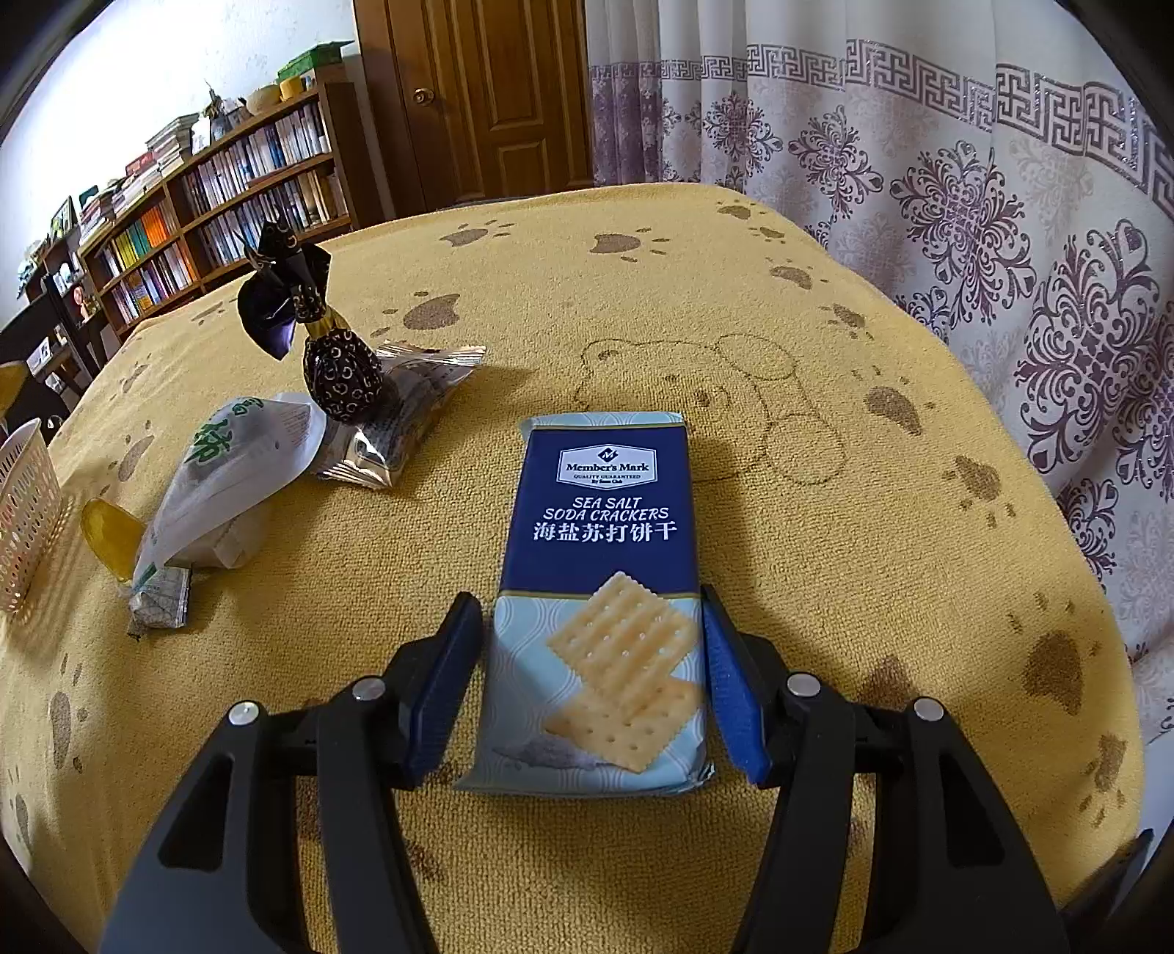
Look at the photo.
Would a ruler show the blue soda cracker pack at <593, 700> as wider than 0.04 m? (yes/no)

yes

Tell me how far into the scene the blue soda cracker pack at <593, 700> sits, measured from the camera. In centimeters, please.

around 9.3 cm

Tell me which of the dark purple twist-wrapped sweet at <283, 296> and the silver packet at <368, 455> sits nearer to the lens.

the dark purple twist-wrapped sweet

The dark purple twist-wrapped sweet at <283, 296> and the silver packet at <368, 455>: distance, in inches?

around 2.7 in

